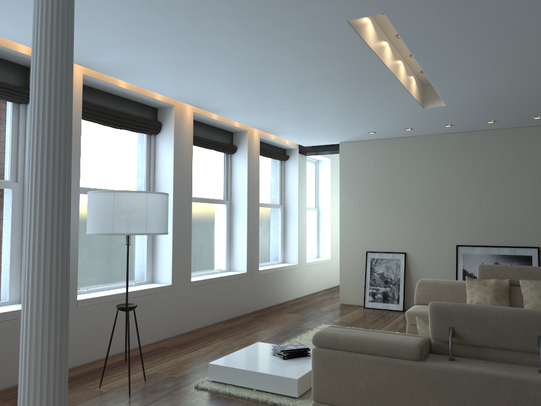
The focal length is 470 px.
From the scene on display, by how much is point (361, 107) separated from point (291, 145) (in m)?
3.13

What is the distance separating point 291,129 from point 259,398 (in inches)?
185

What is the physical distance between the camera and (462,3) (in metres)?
3.27

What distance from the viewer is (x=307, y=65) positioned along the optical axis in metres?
4.56

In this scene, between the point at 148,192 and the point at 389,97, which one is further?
the point at 389,97

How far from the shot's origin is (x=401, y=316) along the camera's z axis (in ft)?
24.5

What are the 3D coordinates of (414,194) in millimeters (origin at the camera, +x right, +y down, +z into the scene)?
(2473, -150, 8049)

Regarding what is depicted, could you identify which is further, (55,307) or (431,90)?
(431,90)

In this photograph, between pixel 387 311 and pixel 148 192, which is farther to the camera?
pixel 387 311

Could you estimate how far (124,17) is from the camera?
3.51 meters

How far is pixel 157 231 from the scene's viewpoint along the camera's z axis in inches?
158

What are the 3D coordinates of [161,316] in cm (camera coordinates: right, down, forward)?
(-136, 141, 584)

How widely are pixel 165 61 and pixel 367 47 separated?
1.88m

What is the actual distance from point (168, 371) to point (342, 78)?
347 centimetres

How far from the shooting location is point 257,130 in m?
8.02

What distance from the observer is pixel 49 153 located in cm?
184

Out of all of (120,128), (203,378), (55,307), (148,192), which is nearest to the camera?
(55,307)

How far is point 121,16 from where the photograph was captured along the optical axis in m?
3.50

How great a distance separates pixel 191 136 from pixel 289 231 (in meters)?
3.70

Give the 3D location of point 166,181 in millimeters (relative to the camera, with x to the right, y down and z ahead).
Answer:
(-1360, -287, 6138)

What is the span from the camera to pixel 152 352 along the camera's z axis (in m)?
5.29

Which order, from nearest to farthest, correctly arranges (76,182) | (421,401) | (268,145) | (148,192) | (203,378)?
(421,401) → (148,192) → (203,378) → (76,182) → (268,145)

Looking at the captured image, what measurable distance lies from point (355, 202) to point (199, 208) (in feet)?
9.82
